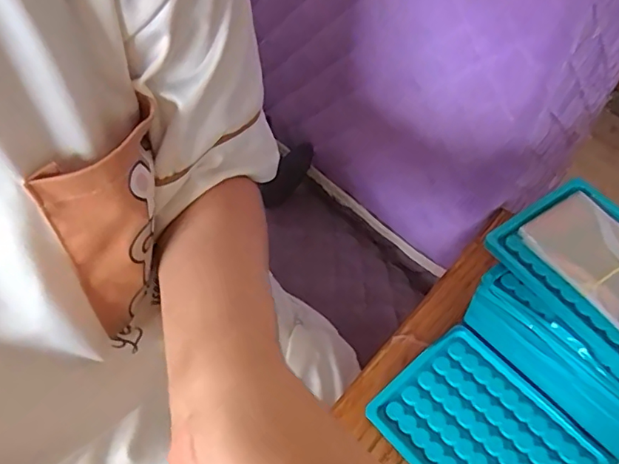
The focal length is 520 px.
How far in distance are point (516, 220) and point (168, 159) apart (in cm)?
22.5

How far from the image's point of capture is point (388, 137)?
489 mm

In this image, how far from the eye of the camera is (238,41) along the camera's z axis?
287mm

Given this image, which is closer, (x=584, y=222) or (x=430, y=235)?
(x=584, y=222)

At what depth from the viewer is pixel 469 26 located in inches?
14.67

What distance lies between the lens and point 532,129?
409 millimetres

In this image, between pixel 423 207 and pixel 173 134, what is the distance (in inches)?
11.29

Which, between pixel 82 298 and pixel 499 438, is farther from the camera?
pixel 499 438

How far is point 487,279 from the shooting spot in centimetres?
33.8

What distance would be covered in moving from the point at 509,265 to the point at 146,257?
22.0cm

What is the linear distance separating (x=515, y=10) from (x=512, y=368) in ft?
0.792

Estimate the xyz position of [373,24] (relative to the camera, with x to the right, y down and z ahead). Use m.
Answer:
(0.053, -0.172, 0.433)

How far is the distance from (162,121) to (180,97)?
20 mm

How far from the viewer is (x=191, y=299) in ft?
0.782

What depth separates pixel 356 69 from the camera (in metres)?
0.476

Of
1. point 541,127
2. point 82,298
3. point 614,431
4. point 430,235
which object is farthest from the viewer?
point 430,235

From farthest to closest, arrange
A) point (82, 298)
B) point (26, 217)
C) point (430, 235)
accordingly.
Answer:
point (430, 235), point (82, 298), point (26, 217)

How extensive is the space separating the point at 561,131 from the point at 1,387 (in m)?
0.444

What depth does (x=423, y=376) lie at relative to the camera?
35.7 cm

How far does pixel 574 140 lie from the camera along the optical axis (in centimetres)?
50.4

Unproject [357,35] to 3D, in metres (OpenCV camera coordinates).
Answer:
(0.042, -0.171, 0.452)

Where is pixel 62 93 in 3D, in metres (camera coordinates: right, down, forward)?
(-0.098, -0.055, 0.215)
